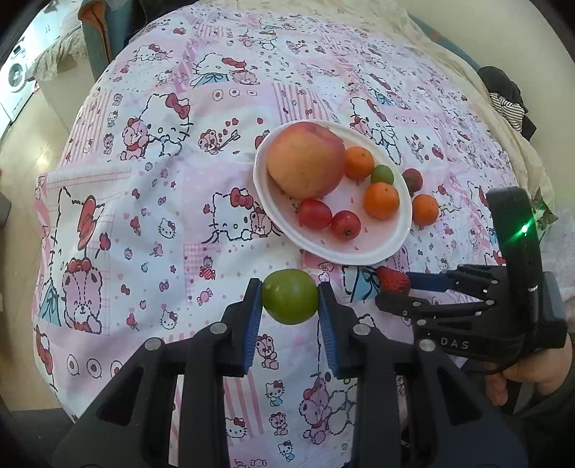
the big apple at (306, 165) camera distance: 7.5 inches
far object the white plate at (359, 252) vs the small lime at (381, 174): the small lime
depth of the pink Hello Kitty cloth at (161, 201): 7.2 inches
